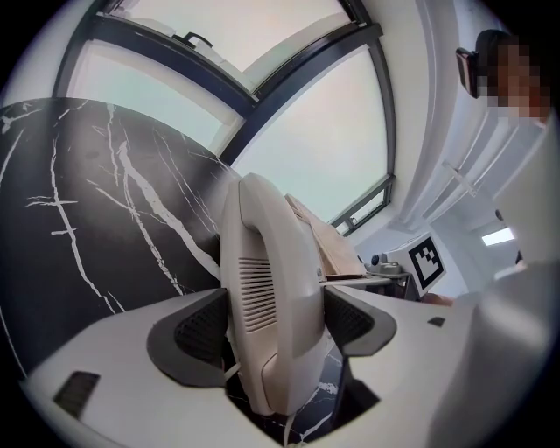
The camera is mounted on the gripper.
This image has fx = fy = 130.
The additional distance from the camera to the surface at [324, 188], beyond the surface at [360, 131], is 377 millimetres.
The surface at [171, 208] is at a depth of 125 millimetres.
The photo places the surface at [181, 171] at a depth of 173 millimetres.
Looking through the camera, the surface at [351, 142] is about 852 millimetres away.
The surface at [324, 188] and the surface at [181, 171] are 1181 millimetres apart.
From where the picture was taken, the surface at [180, 201] is about 140 millimetres away.
